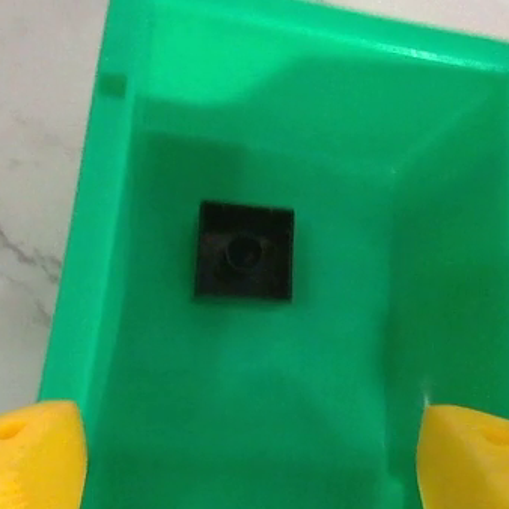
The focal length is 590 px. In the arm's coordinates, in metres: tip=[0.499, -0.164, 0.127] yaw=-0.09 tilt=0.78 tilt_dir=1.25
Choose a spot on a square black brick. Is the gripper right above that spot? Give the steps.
Square black brick: pixel (243, 261)
Spot straight below the gripper: (179, 410)
Gap right in the image ≈ 0.016 m
Gap up in the image ≈ 0.049 m
Image right, in the arm's axes = (cos(yaw), sin(yaw)) = (cos(-0.09), sin(-0.09)) = (0.996, -0.090)
Image up, in the arm's axes = (-sin(yaw), cos(yaw)) = (0.090, 0.996)
Move = gap right * image right + gap up * image up = 0.016 * (0.996, -0.090) + 0.049 * (0.090, 0.996) = (0.020, 0.047) m
Goal = tip + move = (0.499, -0.164) + (0.020, 0.047) = (0.519, -0.117) m
Distance to move = sqrt(0.020^2 + 0.047^2) = 0.051 m
Lined up (within 0.02 m)? 0.051 >= 0.02, so no
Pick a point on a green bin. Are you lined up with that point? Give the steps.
Green bin: pixel (253, 419)
Spot straight below the gripper: (179, 410)
Gap right in the image ≈ 0.026 m
Gap up in the image ≈ -0.003 m
Image right, in the arm's axes = (cos(yaw), sin(yaw)) = (cos(-0.09), sin(-0.09)) = (0.996, -0.090)
Image up, in the arm's axes = (-sin(yaw), cos(yaw)) = (0.090, 0.996)
Move = gap right * image right + gap up * image up = 0.026 * (0.996, -0.090) + (-0.003) * (0.090, 0.996) = (0.026, -0.005) m
Goal = tip + move = (0.499, -0.164) + (0.026, -0.005) = (0.525, -0.169) m
Distance to move = sqrt(0.026^2 + (-0.005)^2) = 0.026 m
Lined up (within 0.02 m)? 0.026 >= 0.02, so no
